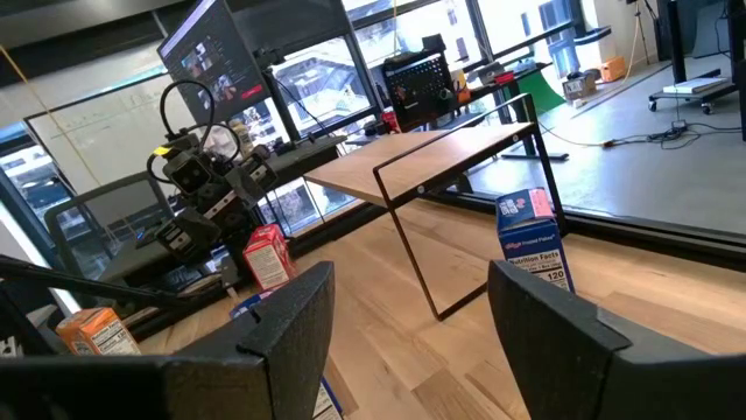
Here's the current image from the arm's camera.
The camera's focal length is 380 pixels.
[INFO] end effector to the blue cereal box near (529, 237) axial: 15.1 cm.
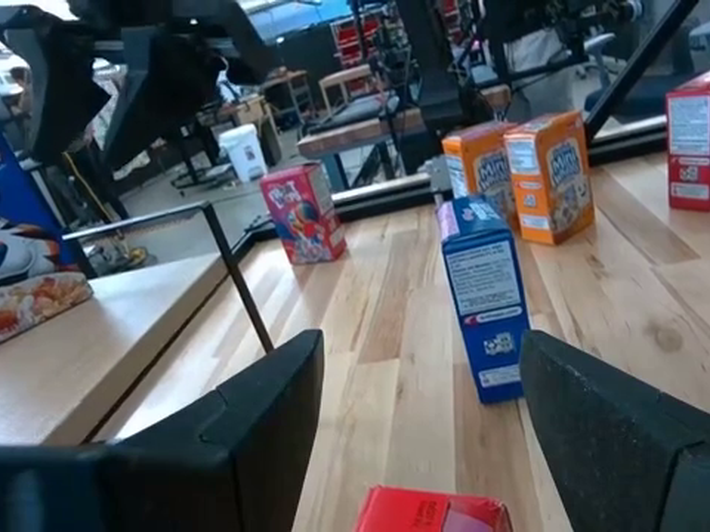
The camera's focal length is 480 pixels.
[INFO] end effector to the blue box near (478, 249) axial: 16.7 cm.
